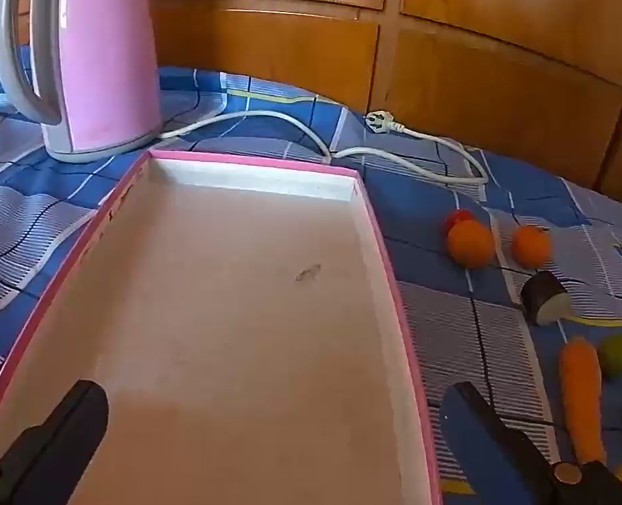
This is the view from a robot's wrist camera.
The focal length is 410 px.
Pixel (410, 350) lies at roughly 19.1 centimetres from the camera.
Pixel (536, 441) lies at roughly 18.4 centimetres from the camera.
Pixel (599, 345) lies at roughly 23.7 centimetres from the camera.
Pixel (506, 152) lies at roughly 53.0 centimetres from the camera.
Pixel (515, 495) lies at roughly 6.5 centimetres from the camera.
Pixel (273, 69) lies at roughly 51.1 centimetres from the camera.
